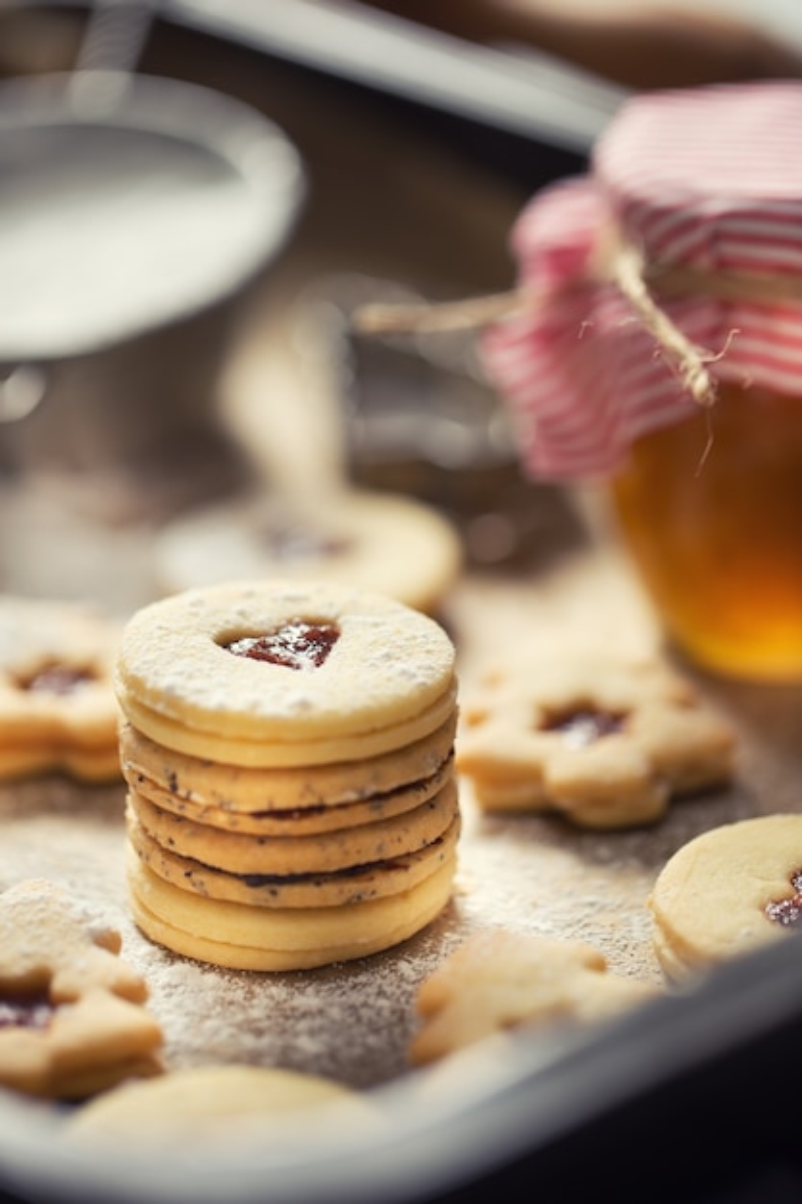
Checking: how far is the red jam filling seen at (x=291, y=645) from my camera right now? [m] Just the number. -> 0.414
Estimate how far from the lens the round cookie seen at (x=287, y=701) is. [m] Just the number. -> 0.390
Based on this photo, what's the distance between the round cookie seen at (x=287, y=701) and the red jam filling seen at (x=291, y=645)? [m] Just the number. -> 0.026
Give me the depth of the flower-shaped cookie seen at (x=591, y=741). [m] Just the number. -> 0.464
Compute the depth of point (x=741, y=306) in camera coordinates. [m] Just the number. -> 0.459
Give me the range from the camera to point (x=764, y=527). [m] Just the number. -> 0.480
